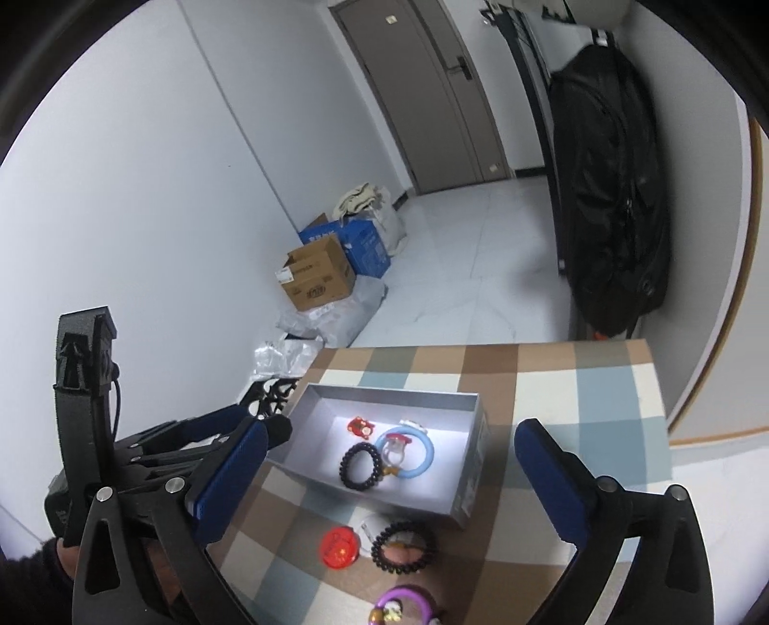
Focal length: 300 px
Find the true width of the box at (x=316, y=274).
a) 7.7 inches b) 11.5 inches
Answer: b
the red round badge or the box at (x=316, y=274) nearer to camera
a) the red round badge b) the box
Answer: a
